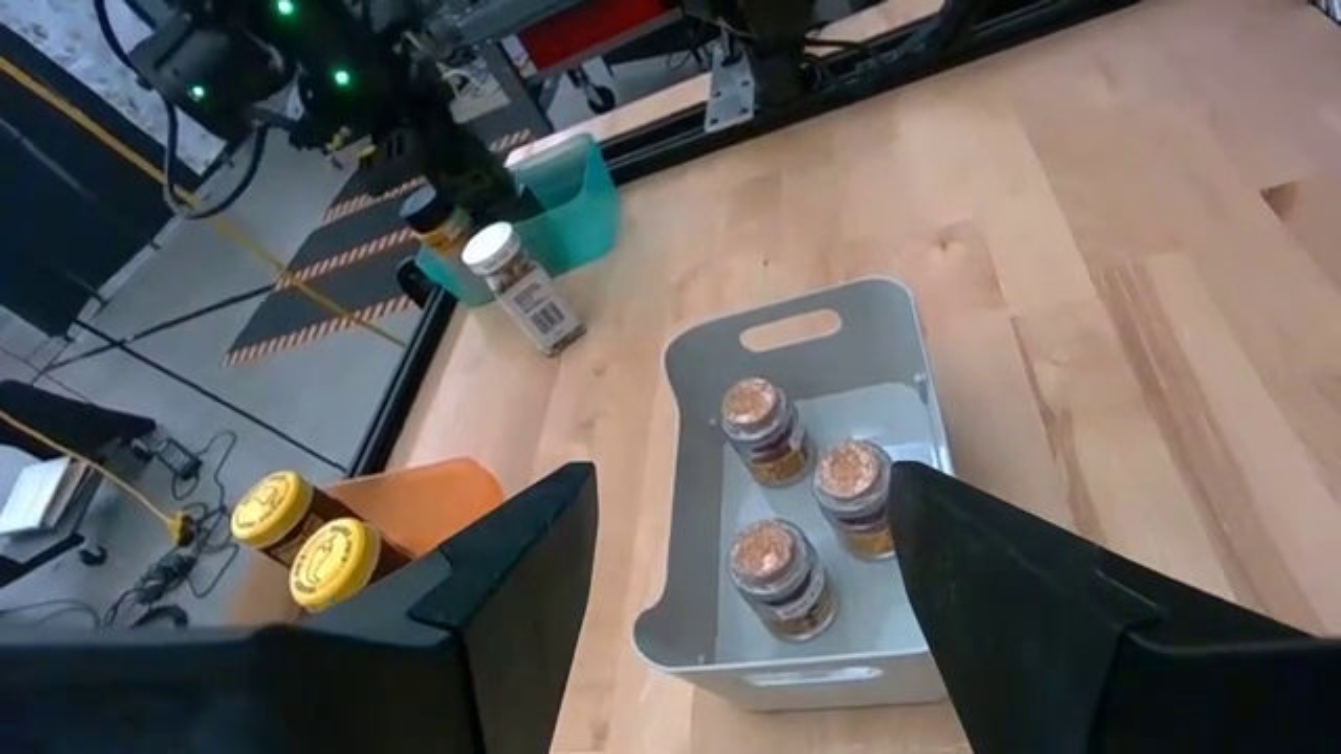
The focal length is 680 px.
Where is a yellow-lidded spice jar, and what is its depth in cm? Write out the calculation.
Location: (286, 509)
Edge pixels: (267, 554), (311, 486)
Size in pixels = sqrt((311 - 267)**2 + (554 - 486)**2) = 81 px
Real size ~ 4.6 cm
Depth = focal length * real size / size in pixels = 680 * 4.6 / 81 = 38.6 cm
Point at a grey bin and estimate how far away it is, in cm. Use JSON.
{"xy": [853, 373], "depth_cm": 39.6}
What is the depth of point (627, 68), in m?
3.038
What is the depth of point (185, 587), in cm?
205.8
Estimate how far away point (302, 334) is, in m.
2.854
